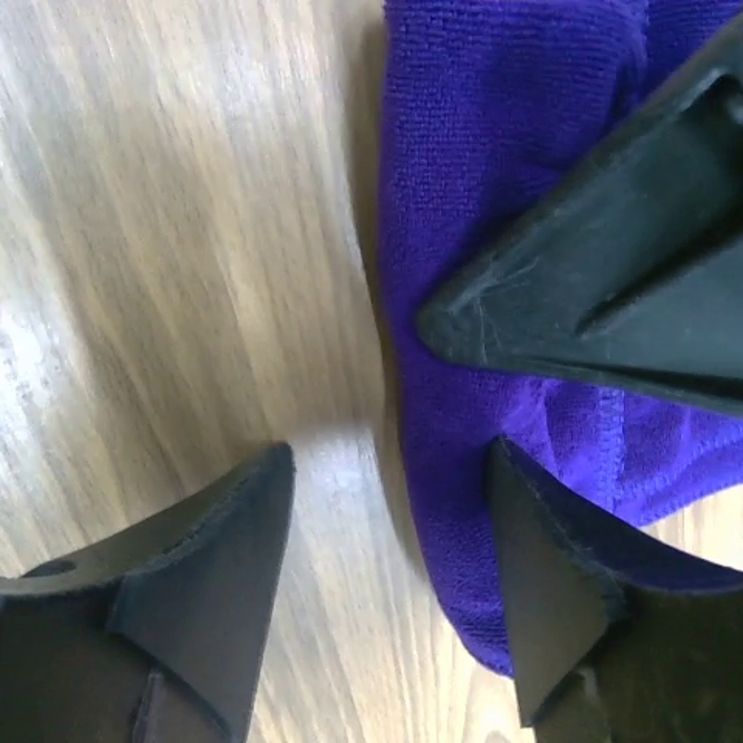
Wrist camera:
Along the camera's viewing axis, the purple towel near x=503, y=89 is 11 cm out.
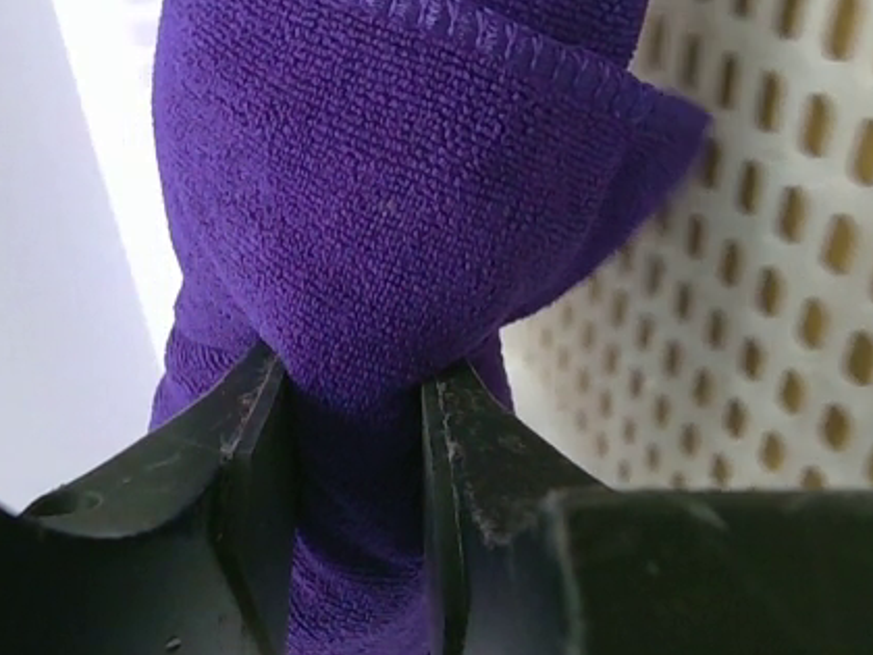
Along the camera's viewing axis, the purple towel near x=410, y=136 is 10 cm out.
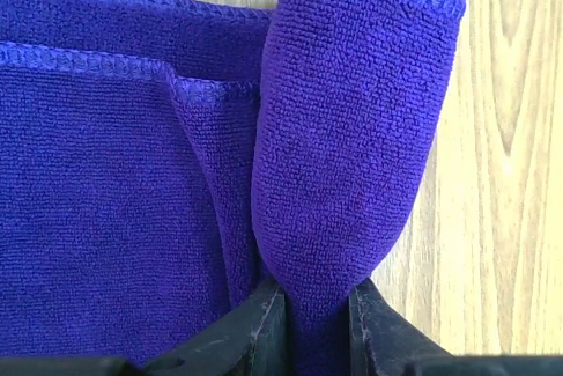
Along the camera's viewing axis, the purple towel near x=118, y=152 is 13 cm out.
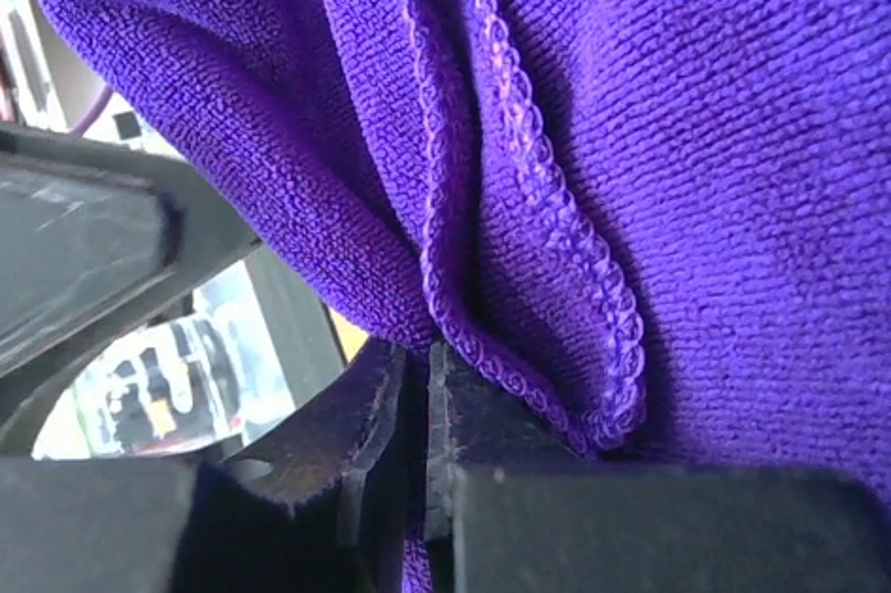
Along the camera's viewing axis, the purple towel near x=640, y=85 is 8 cm out.
